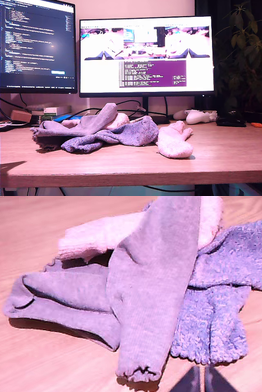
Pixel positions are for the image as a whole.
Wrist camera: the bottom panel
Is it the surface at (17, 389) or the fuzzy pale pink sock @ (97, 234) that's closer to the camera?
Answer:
the surface at (17, 389)
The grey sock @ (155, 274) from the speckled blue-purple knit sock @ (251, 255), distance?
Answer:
4.6 inches
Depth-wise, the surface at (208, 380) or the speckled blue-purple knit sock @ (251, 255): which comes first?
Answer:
the surface at (208, 380)
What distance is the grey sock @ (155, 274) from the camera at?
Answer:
13.8 inches
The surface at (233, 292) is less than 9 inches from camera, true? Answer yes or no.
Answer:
no
